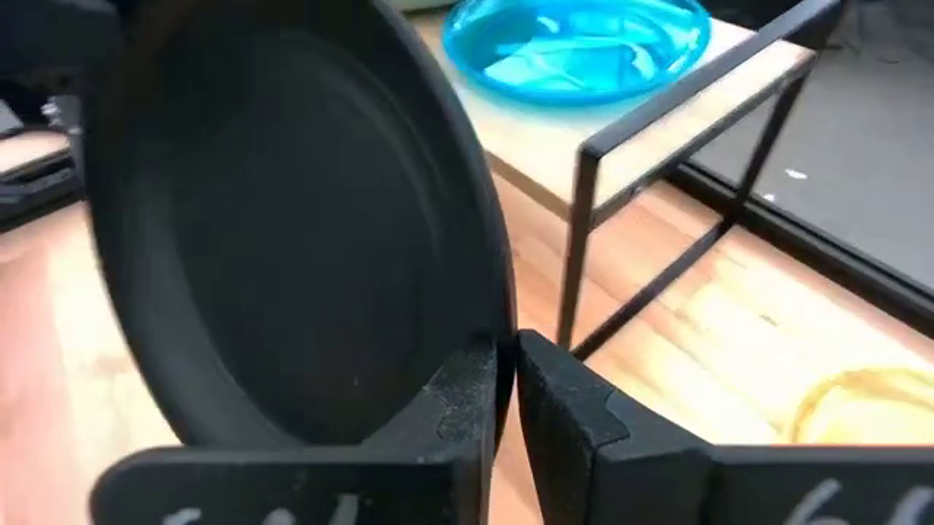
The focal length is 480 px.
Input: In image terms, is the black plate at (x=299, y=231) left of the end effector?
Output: yes
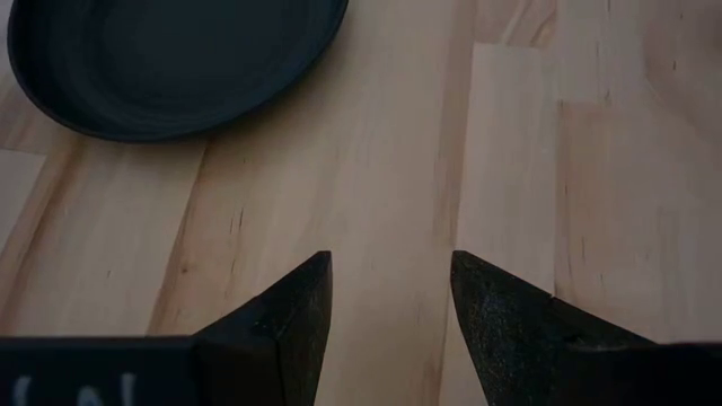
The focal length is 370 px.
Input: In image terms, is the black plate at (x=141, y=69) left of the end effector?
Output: yes
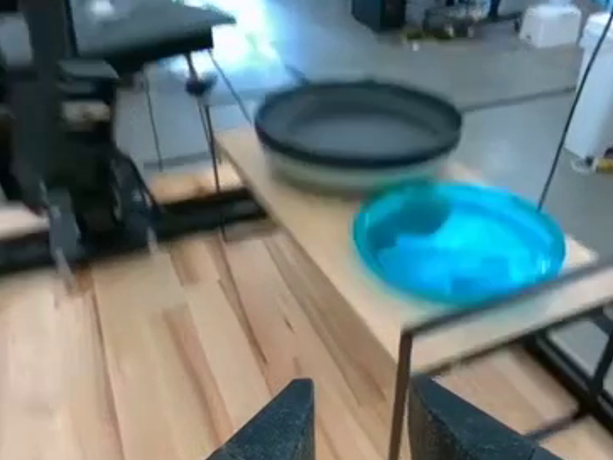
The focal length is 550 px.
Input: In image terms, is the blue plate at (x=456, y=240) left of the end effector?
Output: no
